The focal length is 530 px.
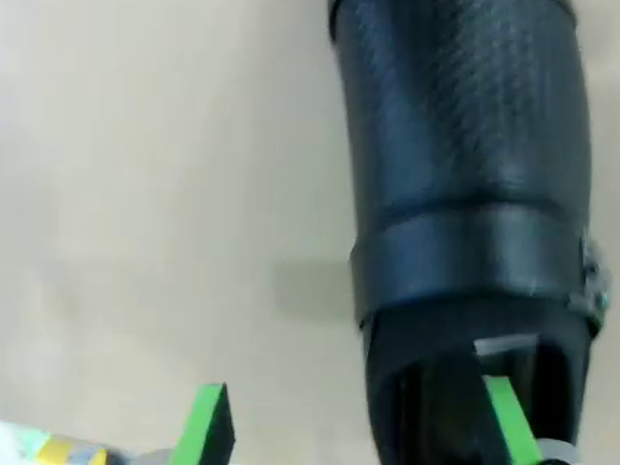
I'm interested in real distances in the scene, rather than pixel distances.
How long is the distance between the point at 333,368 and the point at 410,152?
0.138 meters

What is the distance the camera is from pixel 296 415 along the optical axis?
26.0 centimetres

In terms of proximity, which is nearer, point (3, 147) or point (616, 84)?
point (616, 84)

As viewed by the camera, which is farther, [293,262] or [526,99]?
[293,262]

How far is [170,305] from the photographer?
25.2 cm

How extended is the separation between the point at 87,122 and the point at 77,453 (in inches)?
14.76

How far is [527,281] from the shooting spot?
0.120m

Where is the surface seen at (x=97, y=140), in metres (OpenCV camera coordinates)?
(-0.097, -0.042, 0.231)

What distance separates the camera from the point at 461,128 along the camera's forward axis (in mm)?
132

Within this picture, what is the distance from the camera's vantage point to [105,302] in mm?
261

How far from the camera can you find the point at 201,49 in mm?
208

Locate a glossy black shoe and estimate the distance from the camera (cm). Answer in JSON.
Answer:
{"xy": [466, 134], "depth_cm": 13.2}

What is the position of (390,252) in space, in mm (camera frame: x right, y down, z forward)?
(20, 5, 134)

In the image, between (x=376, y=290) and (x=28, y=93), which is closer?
(x=376, y=290)

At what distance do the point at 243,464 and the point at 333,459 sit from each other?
53 millimetres

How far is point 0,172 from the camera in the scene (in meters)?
0.249

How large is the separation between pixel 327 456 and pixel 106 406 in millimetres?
131

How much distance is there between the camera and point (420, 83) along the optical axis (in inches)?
5.44
